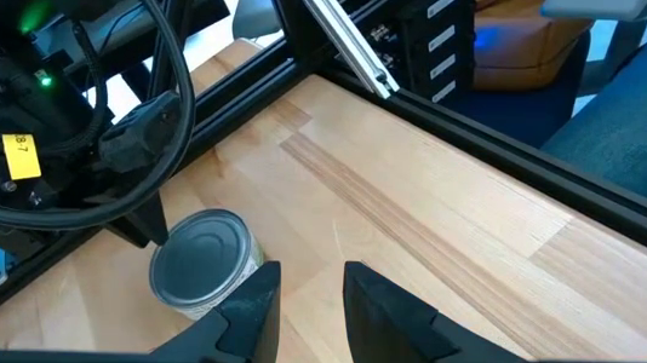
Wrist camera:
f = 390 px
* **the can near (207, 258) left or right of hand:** Left
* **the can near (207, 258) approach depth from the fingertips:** 0.165m
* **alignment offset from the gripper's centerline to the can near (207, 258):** 0.062m left, 0.078m down
